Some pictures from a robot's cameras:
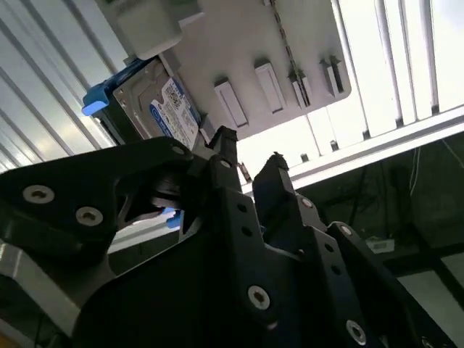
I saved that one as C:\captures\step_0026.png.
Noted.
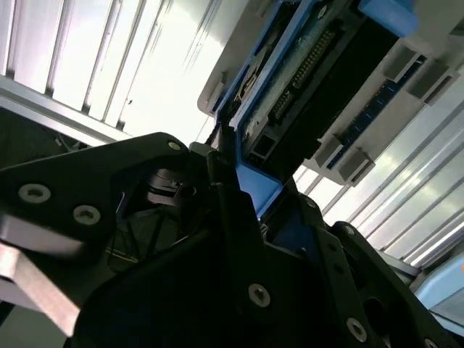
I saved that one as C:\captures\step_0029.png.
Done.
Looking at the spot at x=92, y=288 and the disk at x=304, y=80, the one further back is the disk at x=304, y=80.
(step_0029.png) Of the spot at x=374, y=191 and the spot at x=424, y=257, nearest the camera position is the spot at x=374, y=191.
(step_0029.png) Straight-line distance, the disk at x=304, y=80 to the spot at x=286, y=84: 8 mm.
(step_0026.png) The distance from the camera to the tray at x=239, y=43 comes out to 293 mm.
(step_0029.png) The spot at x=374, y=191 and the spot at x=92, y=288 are 374 mm apart.
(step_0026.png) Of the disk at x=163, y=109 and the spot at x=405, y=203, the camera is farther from the spot at x=405, y=203.
